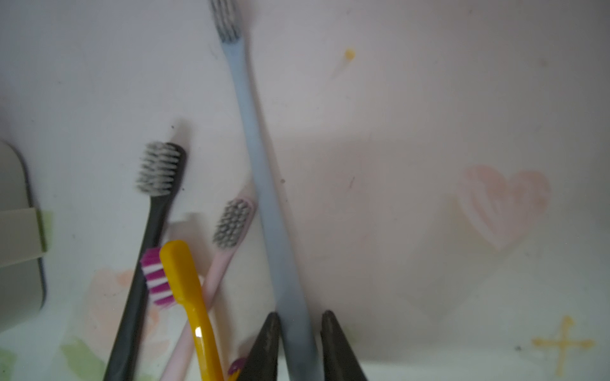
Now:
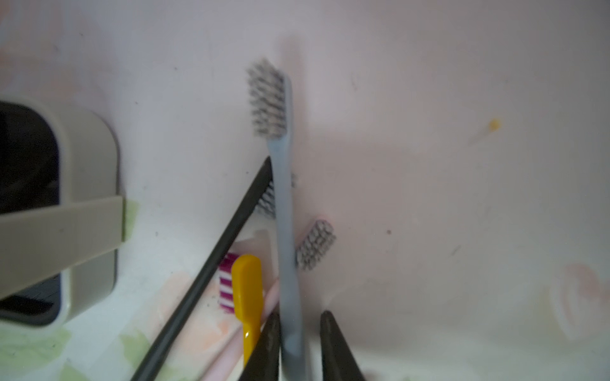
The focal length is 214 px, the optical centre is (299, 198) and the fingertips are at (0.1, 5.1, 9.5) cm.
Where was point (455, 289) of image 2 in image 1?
[366, 223]
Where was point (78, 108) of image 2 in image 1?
out of view
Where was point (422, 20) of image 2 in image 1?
out of view
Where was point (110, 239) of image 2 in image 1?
[31, 249]
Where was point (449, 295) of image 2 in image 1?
[363, 230]
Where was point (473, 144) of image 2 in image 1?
[337, 77]
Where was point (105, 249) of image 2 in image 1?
[26, 256]
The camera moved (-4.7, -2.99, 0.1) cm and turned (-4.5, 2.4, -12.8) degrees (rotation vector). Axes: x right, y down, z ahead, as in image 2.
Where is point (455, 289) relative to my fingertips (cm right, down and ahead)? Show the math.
Match in image 1: (366, 223)
Lens distortion: small
Corrected for the turn = (366, 223) rotated by (4.5, -2.4, 12.8) degrees = (351, 219)
Shift in x = 351 − 455 = -104 px
Pixels from centre = 351 − 299 = 52 px
Depth = (focal length × move right − pixels from centre × move ahead) / shift = (214 × (-4.7) − 52 × 0.1) / (-104) = (-1005.8 − 5.2) / (-104) = -1011 / (-104) = 9.7 cm
Right of the camera ≈ 7.1 cm
Down from the camera ≈ 3.9 cm
Offset = (right, down, depth) − fingertips = (7.1, 3.9, 9.7) − (0.1, 5.1, 9.5) = (7.0, -1.2, 0.2) cm
Between the fingers? no
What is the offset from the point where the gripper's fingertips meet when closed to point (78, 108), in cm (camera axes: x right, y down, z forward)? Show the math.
Match in image 1: out of view, so can't triangulate
Depth ≈ 8.1 cm
Right of the camera ≈ -8.4 cm
Down from the camera ≈ -3.2 cm
Offset = (right, down, depth) − fingertips = (-8.4, -3.2, 8.1) − (0.1, 5.1, 9.5) = (-8.5, -8.3, -1.4) cm
Between the fingers? no
